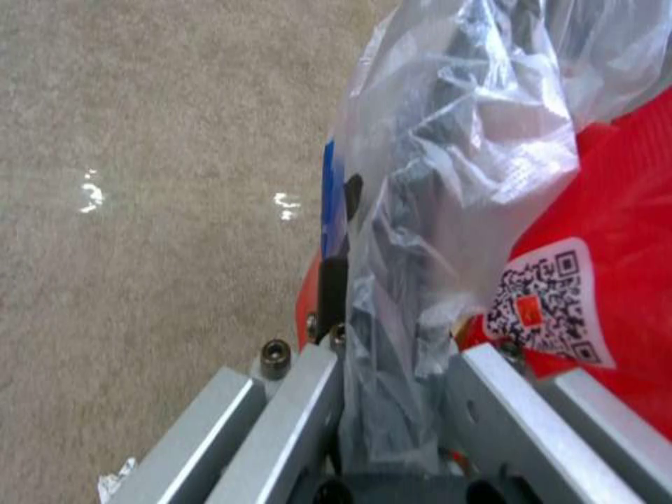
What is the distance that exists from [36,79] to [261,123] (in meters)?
0.267

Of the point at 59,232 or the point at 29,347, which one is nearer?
the point at 29,347

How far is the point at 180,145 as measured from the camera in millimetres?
441

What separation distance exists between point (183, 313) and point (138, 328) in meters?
0.044

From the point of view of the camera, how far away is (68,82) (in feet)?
1.375

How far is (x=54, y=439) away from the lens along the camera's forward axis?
0.982 feet

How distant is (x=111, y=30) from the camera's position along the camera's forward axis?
0.466 metres

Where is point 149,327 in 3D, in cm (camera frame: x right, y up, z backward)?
(-19.6, -5.9, -35.6)

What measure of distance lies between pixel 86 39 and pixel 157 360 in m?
0.344

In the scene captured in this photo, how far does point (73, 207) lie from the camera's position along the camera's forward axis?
0.370 meters

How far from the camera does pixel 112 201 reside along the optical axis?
1.269ft

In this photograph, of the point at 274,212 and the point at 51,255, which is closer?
the point at 51,255

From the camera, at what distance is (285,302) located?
417mm

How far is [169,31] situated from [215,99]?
0.110m

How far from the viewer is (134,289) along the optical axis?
363mm

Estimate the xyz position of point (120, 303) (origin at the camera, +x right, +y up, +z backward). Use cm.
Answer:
(-22.6, -4.0, -35.4)

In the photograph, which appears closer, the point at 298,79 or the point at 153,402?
the point at 153,402
